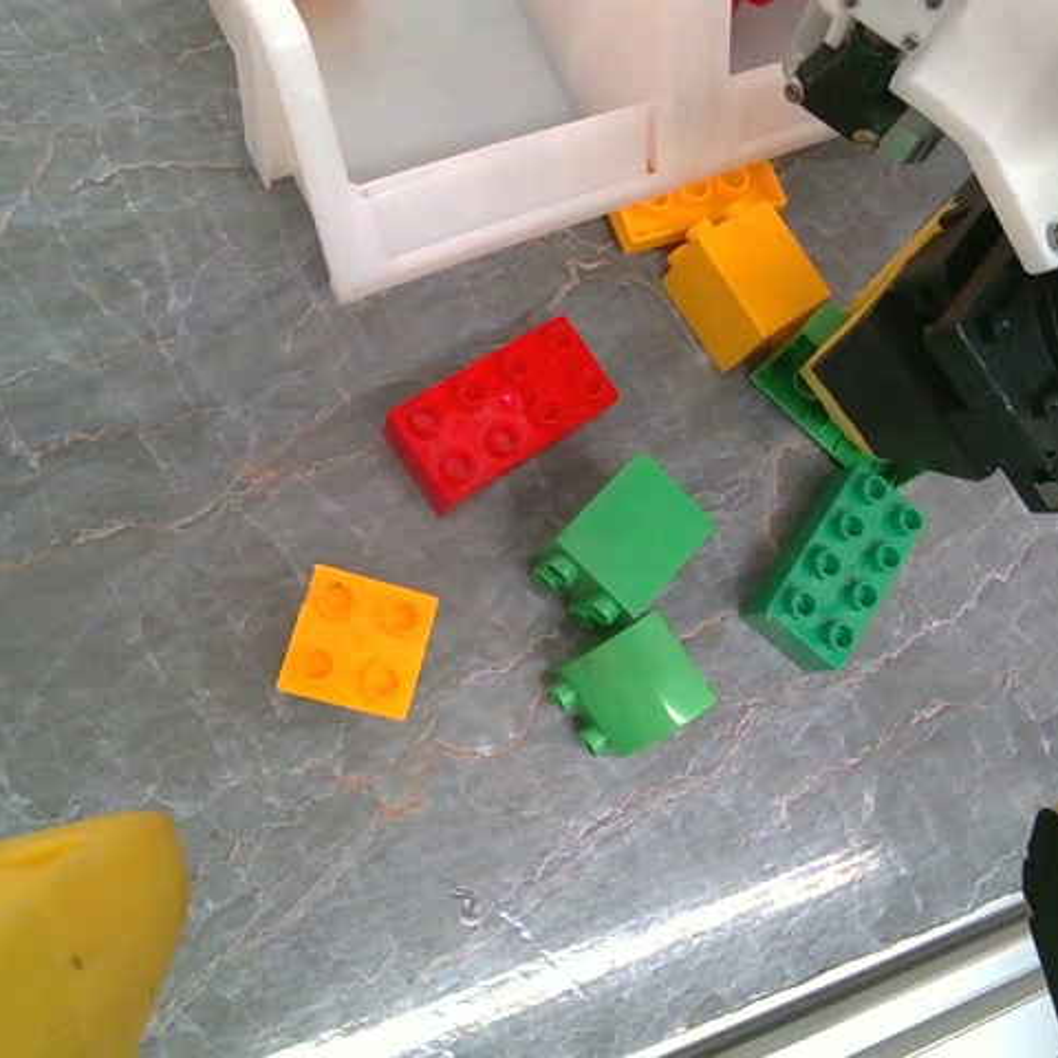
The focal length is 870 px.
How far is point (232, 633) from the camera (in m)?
0.238
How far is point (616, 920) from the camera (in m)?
0.255
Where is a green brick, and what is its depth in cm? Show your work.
Pixel: (829, 583)
Endpoints: (784, 653), (891, 486)
Span in pixels = √((891 − 784)² + (653 − 486)²) = 198 px
Physical span ≈ 6.5 cm
Distance from the camera = focal length × physical span / span in pixels = 870 × 6.5 / 198 = 28.6 cm
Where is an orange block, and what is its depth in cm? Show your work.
Pixel: (355, 655)
Endpoints: (340, 707), (375, 579)
Span in pixels = √((375 − 340)² + (707 − 579)²) = 133 px
Physical span ≈ 3.2 cm
Distance from the camera = focal length × physical span / span in pixels = 870 × 3.2 / 133 = 20.9 cm
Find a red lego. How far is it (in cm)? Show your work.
Pixel: (521, 397)
Endpoints: (408, 468), (590, 351)
Span in pixels = √((590 − 408)² + (468 − 351)²) = 216 px
Physical span ≈ 6.5 cm
Distance from the camera = focal length × physical span / span in pixels = 870 × 6.5 / 216 = 26.2 cm
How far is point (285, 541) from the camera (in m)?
0.247
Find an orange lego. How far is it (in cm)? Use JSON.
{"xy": [657, 221], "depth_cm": 29.0}
